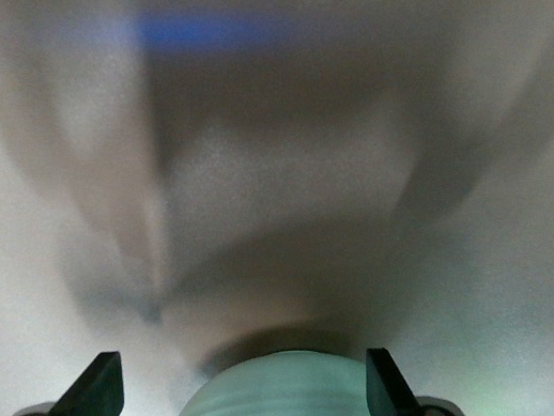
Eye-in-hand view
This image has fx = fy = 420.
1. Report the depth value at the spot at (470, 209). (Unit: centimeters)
14.5 centimeters
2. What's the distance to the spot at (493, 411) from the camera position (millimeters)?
263 millimeters
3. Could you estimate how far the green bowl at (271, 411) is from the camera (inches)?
6.0 inches
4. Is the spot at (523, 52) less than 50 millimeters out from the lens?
nope
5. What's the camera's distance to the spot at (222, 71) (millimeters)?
105 millimeters
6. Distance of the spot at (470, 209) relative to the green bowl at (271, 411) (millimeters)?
102 millimeters
